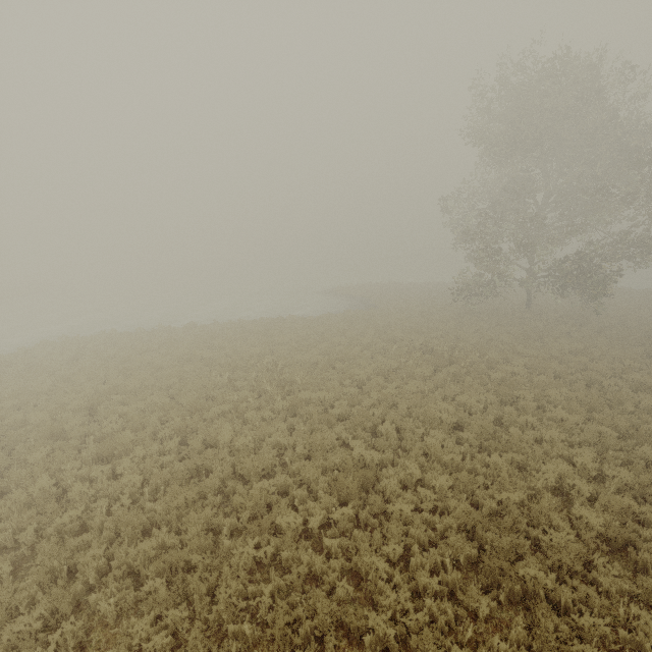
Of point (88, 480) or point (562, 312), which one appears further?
point (562, 312)

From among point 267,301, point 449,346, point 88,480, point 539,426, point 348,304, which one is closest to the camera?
point 88,480

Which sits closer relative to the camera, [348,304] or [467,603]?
[467,603]

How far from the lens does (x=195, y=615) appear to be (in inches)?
227

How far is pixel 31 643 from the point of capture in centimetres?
522

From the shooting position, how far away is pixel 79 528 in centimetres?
754

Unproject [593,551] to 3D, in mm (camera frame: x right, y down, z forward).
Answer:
(5547, 4680, 6762)

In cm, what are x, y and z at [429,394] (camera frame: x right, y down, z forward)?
(414, 275, 1304)

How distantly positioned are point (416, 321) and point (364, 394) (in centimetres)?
1251

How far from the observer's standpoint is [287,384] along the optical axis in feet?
47.1

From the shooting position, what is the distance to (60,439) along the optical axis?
430 inches

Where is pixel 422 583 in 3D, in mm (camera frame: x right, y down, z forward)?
(1738, 4645, 5887)

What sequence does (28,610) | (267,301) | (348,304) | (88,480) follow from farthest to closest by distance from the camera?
(267,301) > (348,304) > (88,480) > (28,610)

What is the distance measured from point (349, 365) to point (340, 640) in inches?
446

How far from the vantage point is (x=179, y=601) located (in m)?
5.63

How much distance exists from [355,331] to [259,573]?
681 inches

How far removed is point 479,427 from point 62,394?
1650 cm

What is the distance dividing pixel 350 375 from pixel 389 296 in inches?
877

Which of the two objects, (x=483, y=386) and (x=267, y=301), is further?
(x=267, y=301)

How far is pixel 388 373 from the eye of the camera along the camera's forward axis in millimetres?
15711

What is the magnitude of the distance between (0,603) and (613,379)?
20.0m

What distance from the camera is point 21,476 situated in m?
8.82
